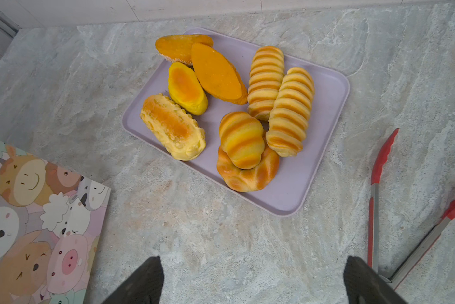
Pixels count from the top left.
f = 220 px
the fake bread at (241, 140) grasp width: 6.4 centimetres
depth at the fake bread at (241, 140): 31.8 centimetres
